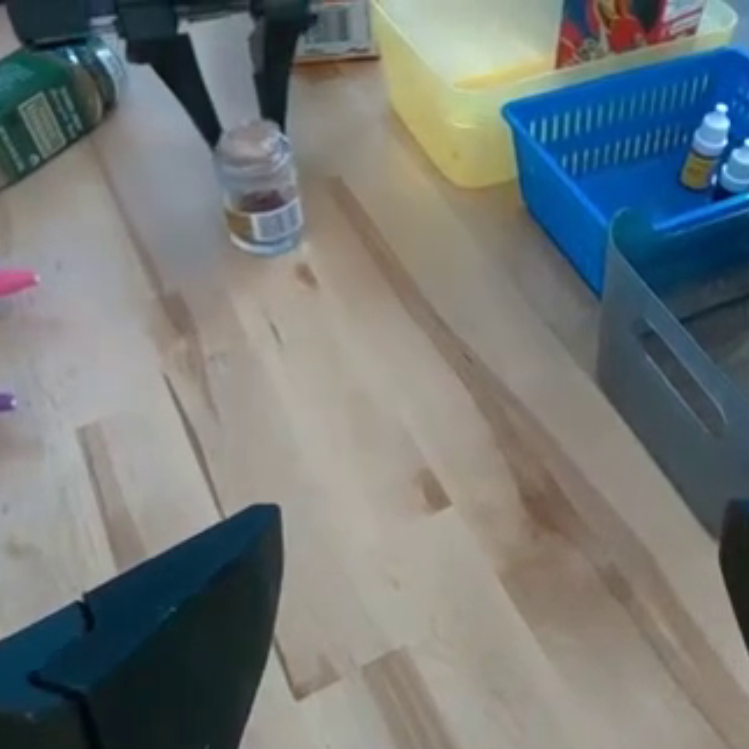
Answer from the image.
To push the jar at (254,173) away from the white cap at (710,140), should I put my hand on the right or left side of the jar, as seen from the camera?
right
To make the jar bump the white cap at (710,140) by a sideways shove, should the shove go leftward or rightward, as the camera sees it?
rightward
